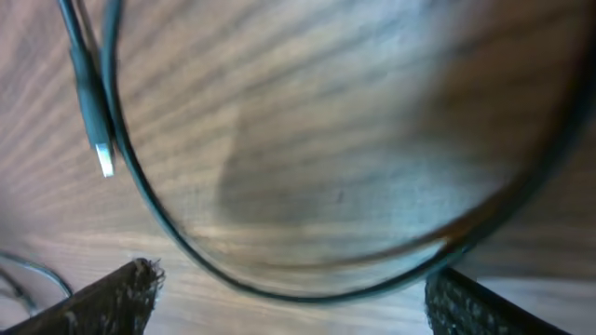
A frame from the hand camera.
Input: How much approach distance remains between the fingertips and the plug @ 93,102? Answer in mm.
Output: 48 millimetres
Input: For alignment with the plug @ 93,102, what lateral step should the arm take? Answer in mm.
Output: left by 82 millimetres
